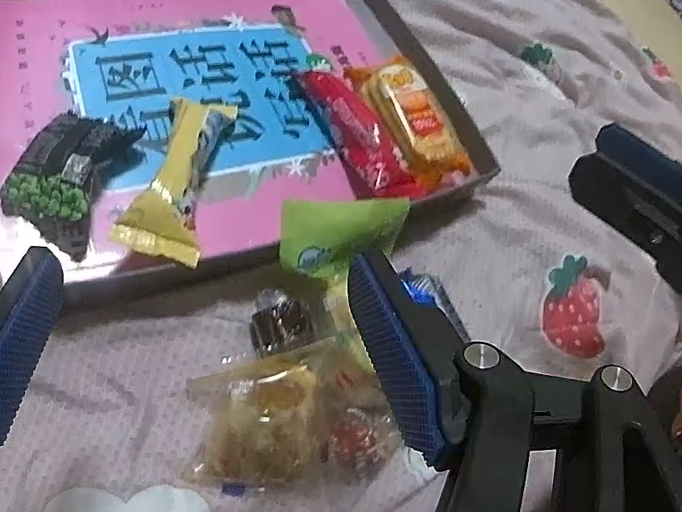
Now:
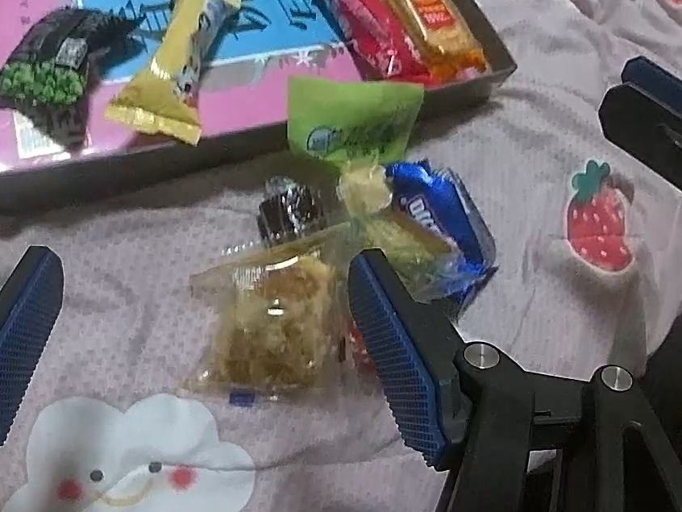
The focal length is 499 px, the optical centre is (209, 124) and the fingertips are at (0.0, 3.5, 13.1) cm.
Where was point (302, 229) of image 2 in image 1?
[292, 341]
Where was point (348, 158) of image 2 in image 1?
[336, 272]
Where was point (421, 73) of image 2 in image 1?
[407, 183]
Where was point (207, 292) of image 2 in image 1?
[202, 395]
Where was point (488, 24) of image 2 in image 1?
[473, 126]
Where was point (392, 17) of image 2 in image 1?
[382, 125]
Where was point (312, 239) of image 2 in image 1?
[300, 351]
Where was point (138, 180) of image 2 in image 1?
[138, 291]
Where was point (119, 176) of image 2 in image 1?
[121, 288]
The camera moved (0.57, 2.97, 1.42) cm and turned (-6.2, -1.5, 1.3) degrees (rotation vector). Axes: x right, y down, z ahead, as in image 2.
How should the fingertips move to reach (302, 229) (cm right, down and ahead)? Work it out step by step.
In image 1: (292, 341)
Lens distortion: too large to triangulate
Estimated depth ≈ 20.2 cm
Right of the camera ≈ 3.9 cm
Down from the camera ≈ 4.4 cm
Offset = (right, down, depth) - fingertips = (3.9, 4.4, 20.2) - (0.0, 3.5, 13.1) = (3.9, 0.9, 7.1) cm
Between the fingers? no
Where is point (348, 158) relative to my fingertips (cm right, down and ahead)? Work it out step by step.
In image 1: (336, 272)
Lens distortion: too large to triangulate
Estimated depth ≈ 22.1 cm
Right of the camera = (x - centre x) · depth / focal length = (348 - 209) · 22.1 / 499 = 6.2 cm
Down from the camera = (y - centre y) · depth / focal length = (158 - 124) · 22.1 / 499 = 1.5 cm
Offset = (right, down, depth) - fingertips = (6.2, 1.5, 22.1) - (0.0, 3.5, 13.1) = (6.2, -2.0, 9.0) cm
Between the fingers? no
